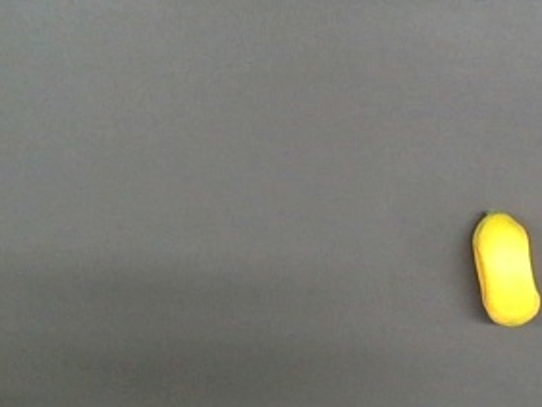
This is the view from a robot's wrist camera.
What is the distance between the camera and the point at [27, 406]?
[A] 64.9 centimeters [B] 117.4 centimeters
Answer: A
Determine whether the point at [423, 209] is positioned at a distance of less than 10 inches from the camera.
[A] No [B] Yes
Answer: A
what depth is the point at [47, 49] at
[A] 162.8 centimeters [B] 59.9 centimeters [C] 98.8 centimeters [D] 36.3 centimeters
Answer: B
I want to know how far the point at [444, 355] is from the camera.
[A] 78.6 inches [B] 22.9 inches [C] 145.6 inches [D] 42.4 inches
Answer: B
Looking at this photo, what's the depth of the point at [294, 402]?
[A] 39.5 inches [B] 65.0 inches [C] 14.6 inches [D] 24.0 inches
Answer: D
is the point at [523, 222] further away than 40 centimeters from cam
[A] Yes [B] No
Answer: A
